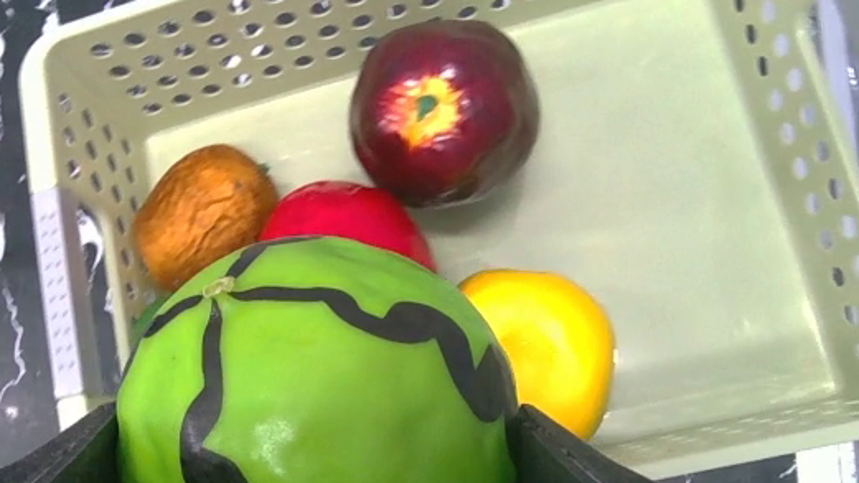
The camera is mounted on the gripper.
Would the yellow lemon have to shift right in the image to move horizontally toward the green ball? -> No
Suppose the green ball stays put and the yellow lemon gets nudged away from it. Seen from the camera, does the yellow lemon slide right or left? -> Right
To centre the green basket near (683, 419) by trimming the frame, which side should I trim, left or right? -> Left
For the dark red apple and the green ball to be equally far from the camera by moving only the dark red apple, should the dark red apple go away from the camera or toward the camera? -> Toward the camera
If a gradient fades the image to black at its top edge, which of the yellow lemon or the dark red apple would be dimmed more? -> The dark red apple
